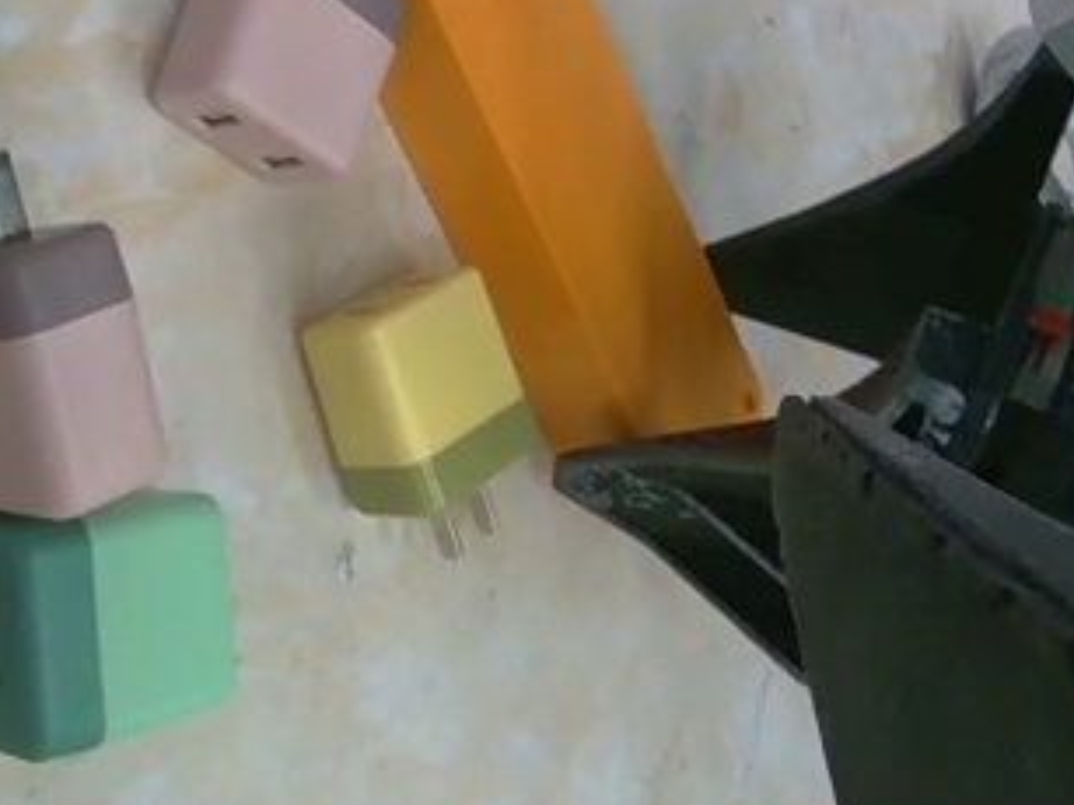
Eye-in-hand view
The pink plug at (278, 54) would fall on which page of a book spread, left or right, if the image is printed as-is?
left

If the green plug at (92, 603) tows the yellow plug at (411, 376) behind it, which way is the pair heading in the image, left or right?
left

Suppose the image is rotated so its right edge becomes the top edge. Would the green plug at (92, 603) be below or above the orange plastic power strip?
below

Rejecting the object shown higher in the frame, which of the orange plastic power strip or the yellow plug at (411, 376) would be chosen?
the yellow plug

